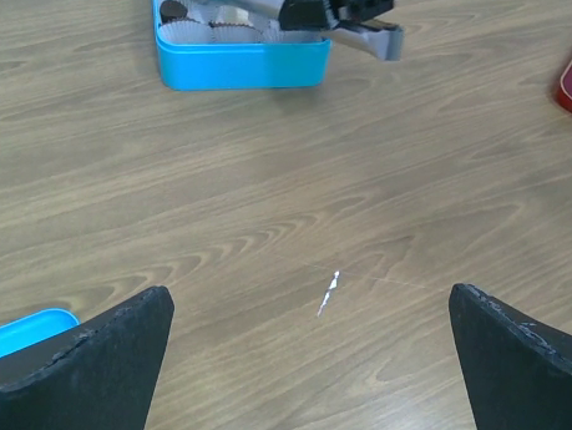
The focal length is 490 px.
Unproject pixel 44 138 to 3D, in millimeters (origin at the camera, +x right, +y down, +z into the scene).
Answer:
(-235, -74, 491)

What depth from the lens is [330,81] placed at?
22.79 inches

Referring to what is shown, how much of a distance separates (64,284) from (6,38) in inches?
11.97

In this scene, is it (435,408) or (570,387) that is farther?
(435,408)

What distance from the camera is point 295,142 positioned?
52.7 cm

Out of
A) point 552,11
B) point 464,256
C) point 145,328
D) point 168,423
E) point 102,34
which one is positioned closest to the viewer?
point 145,328

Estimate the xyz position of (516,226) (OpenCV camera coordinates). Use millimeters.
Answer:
(248, 12, 508)

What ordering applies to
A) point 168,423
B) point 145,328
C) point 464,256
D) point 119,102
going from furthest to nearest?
point 119,102 → point 464,256 → point 168,423 → point 145,328

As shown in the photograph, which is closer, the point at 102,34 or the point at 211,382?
the point at 211,382

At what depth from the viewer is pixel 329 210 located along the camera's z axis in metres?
0.489

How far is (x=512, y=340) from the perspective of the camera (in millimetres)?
99

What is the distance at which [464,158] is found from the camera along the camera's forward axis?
1.790 feet

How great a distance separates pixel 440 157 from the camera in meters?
0.542

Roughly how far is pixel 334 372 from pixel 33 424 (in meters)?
0.355

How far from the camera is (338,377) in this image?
406 mm

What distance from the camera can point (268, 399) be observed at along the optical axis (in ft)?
1.281

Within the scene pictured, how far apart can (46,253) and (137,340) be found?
1.164 feet

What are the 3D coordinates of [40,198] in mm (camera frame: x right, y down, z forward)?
(-224, -14, 458)

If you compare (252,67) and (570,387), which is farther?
(252,67)

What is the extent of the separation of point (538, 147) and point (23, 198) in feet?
1.833

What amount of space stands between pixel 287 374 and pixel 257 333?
0.142 feet

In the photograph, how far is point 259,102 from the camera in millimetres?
549

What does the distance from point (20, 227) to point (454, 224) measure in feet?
1.357
